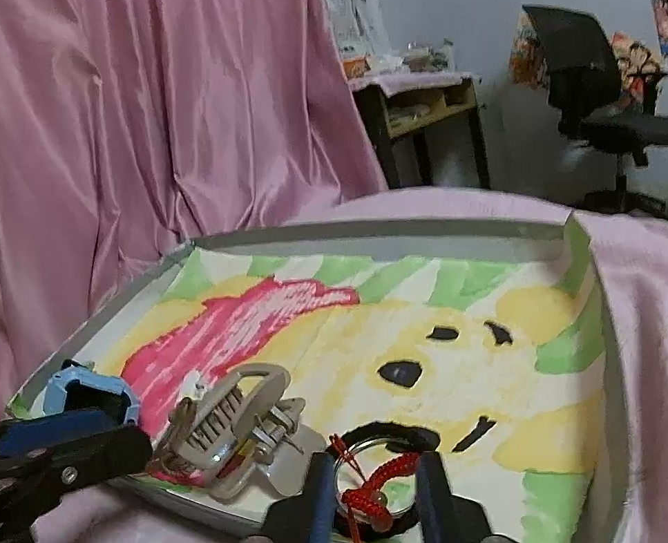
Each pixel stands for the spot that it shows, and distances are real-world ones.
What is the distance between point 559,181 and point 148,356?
1.944m

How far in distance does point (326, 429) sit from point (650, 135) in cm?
147.9

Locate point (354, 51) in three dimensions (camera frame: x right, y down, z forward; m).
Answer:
(0.063, -0.926, 1.601)

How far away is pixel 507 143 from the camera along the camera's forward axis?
6.038 ft

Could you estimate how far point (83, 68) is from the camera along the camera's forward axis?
0.526 m

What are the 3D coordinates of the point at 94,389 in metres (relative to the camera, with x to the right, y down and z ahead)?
(-0.129, 0.055, 0.193)

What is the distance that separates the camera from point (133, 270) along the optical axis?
586 mm

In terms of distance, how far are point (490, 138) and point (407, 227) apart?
5.884 ft

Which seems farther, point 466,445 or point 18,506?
point 466,445

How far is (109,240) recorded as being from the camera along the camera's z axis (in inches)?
21.70

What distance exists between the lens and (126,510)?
0.161 m

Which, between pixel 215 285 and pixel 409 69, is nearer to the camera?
pixel 215 285

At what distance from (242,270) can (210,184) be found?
54.2 cm

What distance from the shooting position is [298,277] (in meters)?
0.340

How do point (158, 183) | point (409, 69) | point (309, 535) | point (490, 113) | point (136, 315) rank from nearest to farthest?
point (309, 535) < point (136, 315) < point (158, 183) < point (409, 69) < point (490, 113)

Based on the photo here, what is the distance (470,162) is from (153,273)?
1.866 meters

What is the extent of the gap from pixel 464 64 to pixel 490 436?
1.988 m

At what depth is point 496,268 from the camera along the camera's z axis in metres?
0.290

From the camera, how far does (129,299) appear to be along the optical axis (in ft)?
1.125

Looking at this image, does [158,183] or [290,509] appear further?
[158,183]

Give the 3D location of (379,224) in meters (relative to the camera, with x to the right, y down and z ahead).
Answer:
(0.036, -0.038, 0.339)

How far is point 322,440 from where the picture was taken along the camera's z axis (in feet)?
0.584

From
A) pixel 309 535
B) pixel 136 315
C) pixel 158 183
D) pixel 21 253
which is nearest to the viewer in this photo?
pixel 309 535
